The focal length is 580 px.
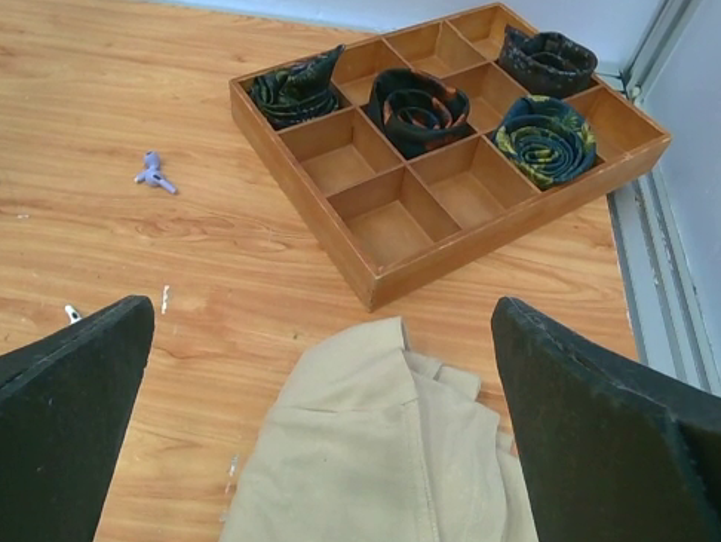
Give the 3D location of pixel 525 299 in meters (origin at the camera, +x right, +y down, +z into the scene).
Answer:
(0.138, 0.023, 0.487)

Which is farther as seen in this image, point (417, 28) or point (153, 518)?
point (417, 28)

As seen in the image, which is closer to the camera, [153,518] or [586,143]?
[153,518]

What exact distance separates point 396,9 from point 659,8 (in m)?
0.306

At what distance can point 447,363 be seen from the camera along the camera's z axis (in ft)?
1.462

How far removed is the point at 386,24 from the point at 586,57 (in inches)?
10.13

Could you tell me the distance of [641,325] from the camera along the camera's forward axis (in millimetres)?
503

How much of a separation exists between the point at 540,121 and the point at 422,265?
0.200 m

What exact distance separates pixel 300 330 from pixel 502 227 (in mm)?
187

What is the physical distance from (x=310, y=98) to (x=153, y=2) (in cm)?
32.5

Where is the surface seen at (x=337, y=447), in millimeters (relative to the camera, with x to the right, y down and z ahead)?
(-14, 106, 353)

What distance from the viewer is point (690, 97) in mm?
614

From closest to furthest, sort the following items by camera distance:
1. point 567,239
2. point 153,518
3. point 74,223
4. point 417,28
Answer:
point 153,518 < point 74,223 < point 567,239 < point 417,28

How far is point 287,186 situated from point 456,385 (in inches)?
9.06

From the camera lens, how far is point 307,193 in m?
0.475

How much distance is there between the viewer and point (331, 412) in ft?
1.185

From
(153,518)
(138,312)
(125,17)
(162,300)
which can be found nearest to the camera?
(138,312)

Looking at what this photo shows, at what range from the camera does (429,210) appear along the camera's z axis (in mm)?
489

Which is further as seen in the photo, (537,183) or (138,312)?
(537,183)

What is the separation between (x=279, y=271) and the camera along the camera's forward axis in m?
0.480

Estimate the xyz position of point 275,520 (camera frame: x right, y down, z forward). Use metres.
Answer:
(-0.050, 0.146, 0.345)

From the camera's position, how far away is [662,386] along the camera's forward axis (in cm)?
9.1

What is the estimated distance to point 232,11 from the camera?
0.692 metres
